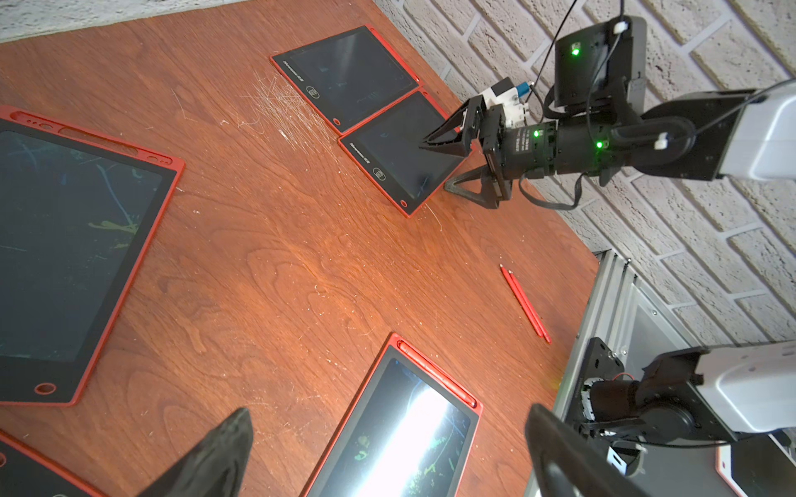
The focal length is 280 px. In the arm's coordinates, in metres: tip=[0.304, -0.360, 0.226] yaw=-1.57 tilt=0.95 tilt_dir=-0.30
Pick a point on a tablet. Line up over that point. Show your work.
Tablet: pixel (87, 189)
Where the gripper would land: (312, 398)
Gap right in the picture ~ -0.223 m
Gap up in the picture ~ 0.168 m
Picture right, in the arm's axes = (cos(yaw), sin(yaw)) = (cos(-1.57), sin(-1.57)) = (0.001, -1.000)
Picture up, in the arm's axes = (-sin(yaw), cos(yaw)) = (1.000, 0.001)
Move = gap right * picture right + gap up * picture up = -0.223 * (0.001, -1.000) + 0.168 * (1.000, 0.001) = (0.168, 0.223) m
Target = tip + move = (0.304, -0.360) + (0.168, 0.223) = (0.472, -0.137) m
Distance to move = sqrt(0.168**2 + 0.223**2) = 0.279 m
Lined up already (within 0.02 m)? 0.279 >= 0.02, so no
